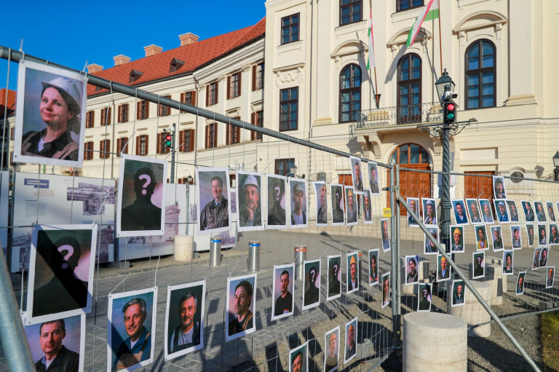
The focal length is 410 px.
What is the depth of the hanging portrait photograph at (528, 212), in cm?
649.0
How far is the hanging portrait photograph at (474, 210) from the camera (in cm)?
571.5
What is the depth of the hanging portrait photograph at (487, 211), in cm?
589.5
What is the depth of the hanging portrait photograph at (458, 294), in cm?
564.1
